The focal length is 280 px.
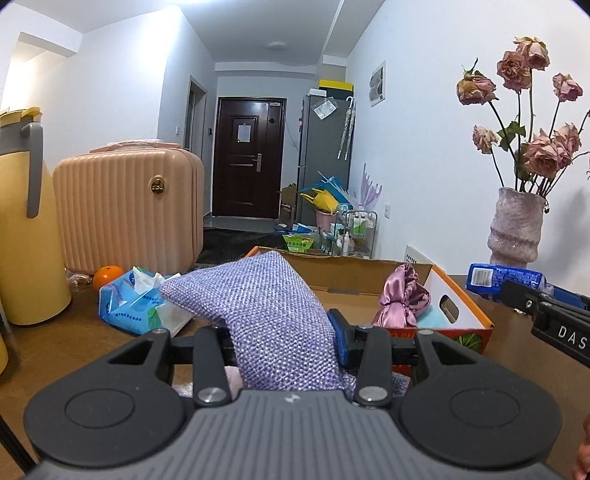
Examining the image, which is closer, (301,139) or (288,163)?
(301,139)

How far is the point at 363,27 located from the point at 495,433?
10.427 feet

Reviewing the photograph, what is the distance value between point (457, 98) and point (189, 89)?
312.6cm

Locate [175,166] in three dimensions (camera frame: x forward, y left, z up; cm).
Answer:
(38.9, 18.4, 12.5)

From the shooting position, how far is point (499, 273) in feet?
0.594

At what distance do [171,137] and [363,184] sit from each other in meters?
2.084

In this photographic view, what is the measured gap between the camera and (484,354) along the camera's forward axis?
0.304 m

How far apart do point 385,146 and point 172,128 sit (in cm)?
221.5

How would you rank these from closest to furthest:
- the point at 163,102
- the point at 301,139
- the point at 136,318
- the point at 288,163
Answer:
the point at 136,318, the point at 163,102, the point at 301,139, the point at 288,163

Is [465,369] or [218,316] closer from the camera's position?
[465,369]

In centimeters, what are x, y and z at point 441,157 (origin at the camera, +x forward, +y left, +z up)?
(113.0, -70.5, 42.6)

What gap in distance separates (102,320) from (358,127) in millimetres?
2771

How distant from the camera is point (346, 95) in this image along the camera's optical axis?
2.743 m

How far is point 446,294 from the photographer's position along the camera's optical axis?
38.3 centimetres

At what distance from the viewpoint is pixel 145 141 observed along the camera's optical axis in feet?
1.477

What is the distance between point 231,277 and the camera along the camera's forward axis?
0.430ft

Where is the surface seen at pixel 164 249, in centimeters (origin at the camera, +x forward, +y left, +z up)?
(42.2, 21.3, -0.4)

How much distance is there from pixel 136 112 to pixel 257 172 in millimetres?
2553

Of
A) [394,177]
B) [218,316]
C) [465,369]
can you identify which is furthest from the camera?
[394,177]

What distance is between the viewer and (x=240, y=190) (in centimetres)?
462.4

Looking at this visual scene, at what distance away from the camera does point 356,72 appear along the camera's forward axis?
2.590 meters

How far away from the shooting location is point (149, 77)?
6.806ft

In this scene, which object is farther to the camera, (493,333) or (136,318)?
(493,333)
